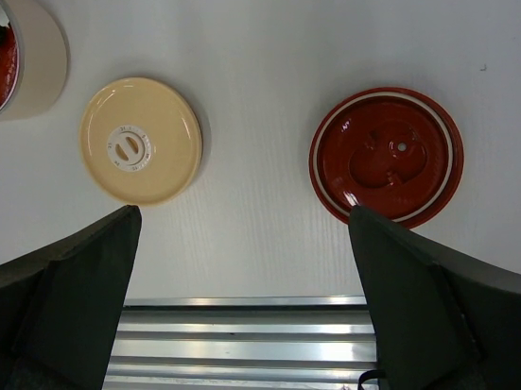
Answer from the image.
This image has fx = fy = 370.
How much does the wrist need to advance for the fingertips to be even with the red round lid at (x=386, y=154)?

~119 millimeters

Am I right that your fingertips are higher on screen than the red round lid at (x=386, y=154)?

no

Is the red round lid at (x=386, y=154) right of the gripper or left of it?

right

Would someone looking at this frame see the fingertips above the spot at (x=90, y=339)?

yes

